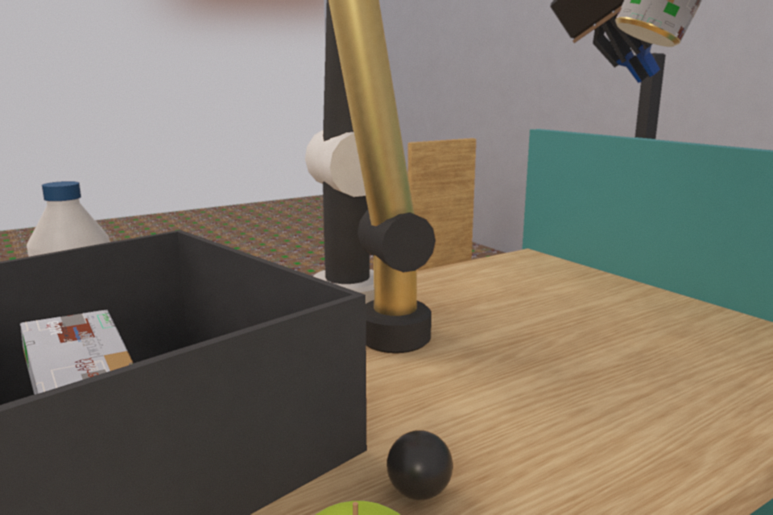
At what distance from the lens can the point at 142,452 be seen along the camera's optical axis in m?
0.328

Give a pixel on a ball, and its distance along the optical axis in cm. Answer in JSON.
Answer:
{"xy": [419, 465], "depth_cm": 38.3}

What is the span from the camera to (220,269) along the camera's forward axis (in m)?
0.547

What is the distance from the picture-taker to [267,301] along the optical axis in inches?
19.75

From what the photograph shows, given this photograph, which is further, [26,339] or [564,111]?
[564,111]

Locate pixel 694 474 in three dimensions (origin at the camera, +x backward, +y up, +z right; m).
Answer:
(-0.429, -0.148, 0.210)

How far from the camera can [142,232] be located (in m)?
4.298

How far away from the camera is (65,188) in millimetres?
541

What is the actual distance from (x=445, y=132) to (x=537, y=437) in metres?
3.804

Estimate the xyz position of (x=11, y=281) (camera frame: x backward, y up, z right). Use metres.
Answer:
(-0.500, -0.019, -0.298)

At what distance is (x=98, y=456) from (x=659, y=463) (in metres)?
0.361

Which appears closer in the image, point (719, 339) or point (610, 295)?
point (719, 339)

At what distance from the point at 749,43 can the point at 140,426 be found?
2.807 meters

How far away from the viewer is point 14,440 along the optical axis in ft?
0.925

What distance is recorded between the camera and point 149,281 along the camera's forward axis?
58.2 cm

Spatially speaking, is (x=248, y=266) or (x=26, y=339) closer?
(x=26, y=339)

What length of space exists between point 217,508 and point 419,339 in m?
0.287

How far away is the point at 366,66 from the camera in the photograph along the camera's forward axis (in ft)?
1.770
